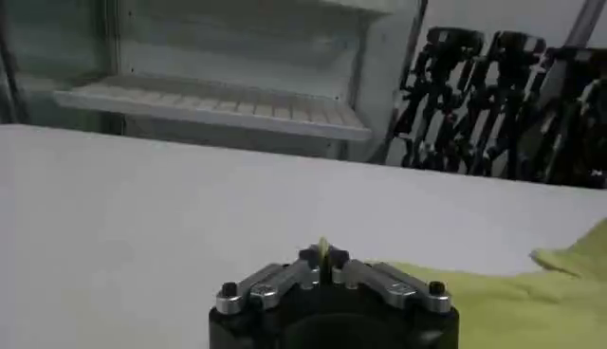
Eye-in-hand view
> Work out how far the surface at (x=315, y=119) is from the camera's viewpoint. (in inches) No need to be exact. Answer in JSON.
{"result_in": 40}
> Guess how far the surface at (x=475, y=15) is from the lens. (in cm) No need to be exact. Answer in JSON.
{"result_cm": 139}
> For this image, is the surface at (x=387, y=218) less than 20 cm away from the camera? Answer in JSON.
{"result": false}
